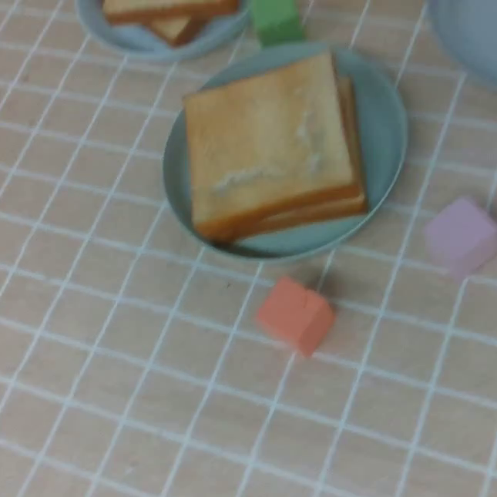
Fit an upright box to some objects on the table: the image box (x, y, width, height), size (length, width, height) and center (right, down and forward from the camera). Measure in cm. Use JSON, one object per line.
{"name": "orange cube", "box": [256, 277, 79, 80], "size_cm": [3.8, 3.7, 3.4], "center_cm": [3.2, 4.8, 46.2]}

